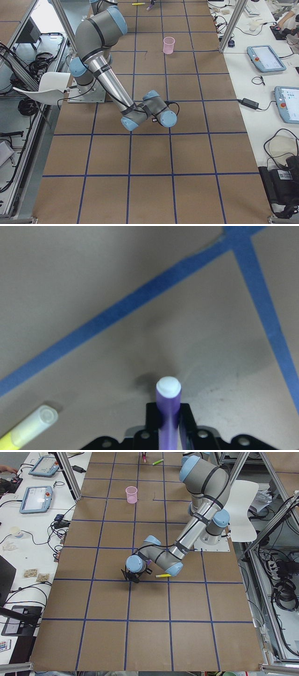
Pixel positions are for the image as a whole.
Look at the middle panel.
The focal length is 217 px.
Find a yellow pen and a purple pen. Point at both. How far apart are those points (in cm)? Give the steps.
Yellow pen: at (28, 428), depth ≈ 15.3 cm
Purple pen: at (168, 412), depth ≈ 14.0 cm
Offset across the image ≈ 9.9 cm
Depth offset = 15.3 − 14.0 = 1.3 cm
Total distance = √(offset across the image² + depth offset²) = √(9.9² + 1.3²) = 10.0 cm
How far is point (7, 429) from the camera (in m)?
0.167
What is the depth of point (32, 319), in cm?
12.2
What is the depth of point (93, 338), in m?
0.132
